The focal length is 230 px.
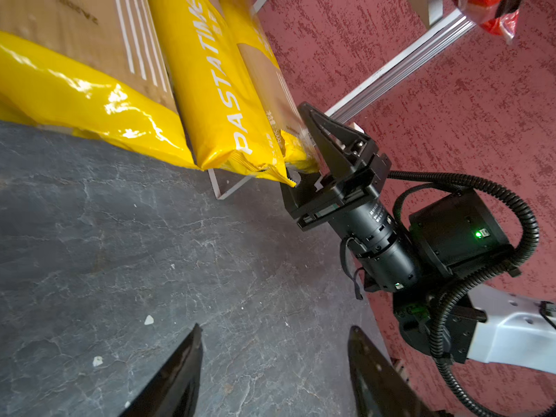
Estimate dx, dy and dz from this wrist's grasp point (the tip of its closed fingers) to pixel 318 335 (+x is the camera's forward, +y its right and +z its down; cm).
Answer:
(33.8, 7.6, 16.7)

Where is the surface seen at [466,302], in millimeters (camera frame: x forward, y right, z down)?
(234, 186, 86)

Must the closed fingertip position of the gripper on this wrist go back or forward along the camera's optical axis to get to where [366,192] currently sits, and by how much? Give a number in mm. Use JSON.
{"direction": "forward", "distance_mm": 105}

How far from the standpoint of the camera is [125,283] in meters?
0.23

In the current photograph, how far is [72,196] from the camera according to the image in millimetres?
230

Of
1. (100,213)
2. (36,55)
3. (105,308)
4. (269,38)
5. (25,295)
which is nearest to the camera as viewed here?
(36,55)

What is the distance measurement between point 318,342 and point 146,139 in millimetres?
424

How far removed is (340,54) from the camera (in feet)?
2.07

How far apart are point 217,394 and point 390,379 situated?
257 mm

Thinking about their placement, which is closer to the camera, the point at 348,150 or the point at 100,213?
the point at 348,150

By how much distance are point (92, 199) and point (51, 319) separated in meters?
0.11

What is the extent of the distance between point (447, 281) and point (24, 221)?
1.242 ft

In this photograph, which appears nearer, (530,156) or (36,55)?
(36,55)

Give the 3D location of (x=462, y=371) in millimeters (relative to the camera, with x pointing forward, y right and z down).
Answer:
(583, 454, 376)

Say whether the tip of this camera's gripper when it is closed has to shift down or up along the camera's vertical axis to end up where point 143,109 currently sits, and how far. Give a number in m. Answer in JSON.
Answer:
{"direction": "up", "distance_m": 0.092}

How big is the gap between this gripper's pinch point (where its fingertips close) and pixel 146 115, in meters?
0.11

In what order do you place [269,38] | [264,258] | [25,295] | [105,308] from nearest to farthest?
[25,295] → [105,308] → [264,258] → [269,38]

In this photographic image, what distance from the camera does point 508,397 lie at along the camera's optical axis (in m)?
0.53

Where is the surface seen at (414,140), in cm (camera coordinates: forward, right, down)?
(70.5, 40.8, -19.0)

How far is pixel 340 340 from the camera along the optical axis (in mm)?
475

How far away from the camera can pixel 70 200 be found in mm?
228

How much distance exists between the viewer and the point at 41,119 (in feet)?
0.27

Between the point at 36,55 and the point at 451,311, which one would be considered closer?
the point at 36,55

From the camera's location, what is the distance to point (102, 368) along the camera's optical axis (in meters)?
0.20

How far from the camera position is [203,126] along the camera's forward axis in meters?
0.14

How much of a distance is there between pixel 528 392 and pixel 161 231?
0.80 meters

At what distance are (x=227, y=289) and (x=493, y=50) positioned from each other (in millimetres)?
852
